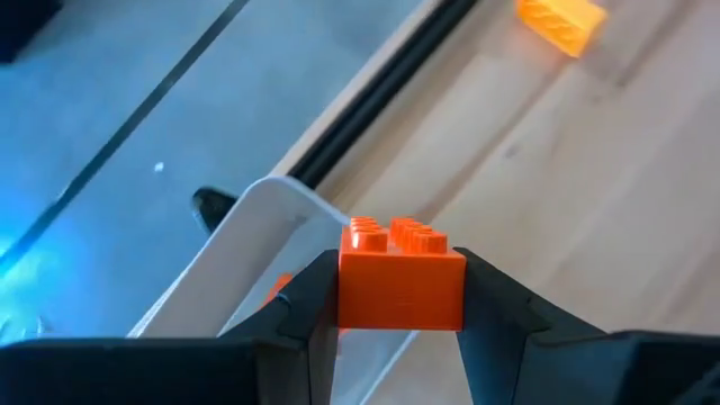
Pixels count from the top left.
- Which is further into the scene, the point at (385,244) or the point at (126,288)?
- the point at (126,288)
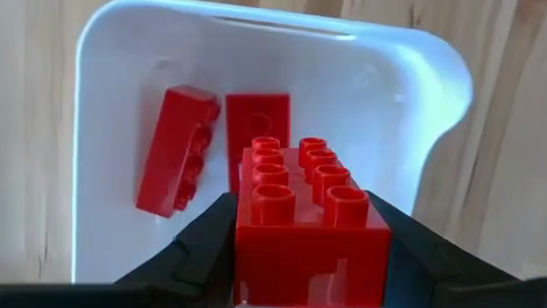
- Which is further into the scene, the point at (346,209) or the point at (279,62)?
- the point at (279,62)
